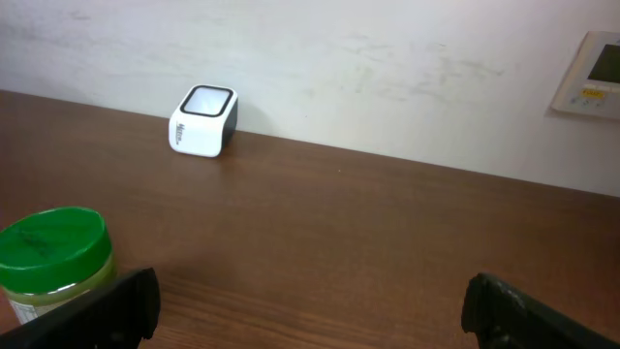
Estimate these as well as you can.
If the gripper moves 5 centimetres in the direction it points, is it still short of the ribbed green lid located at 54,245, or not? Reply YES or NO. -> YES
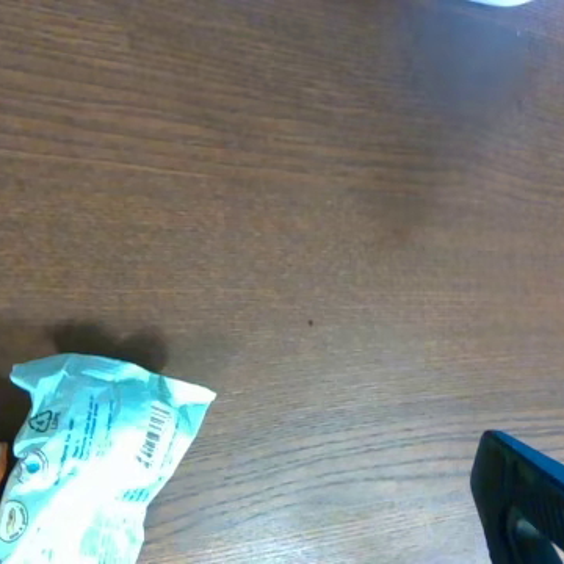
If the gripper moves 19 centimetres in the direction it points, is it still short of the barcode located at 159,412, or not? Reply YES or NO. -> NO
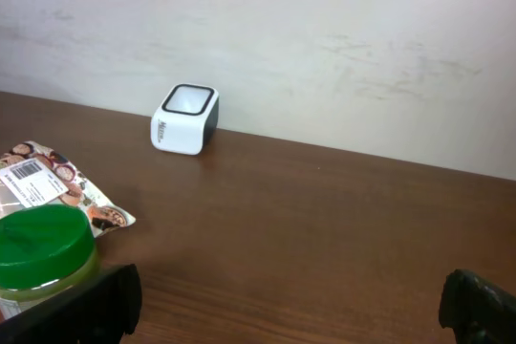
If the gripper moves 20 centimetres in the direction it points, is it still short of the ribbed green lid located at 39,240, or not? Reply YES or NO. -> NO
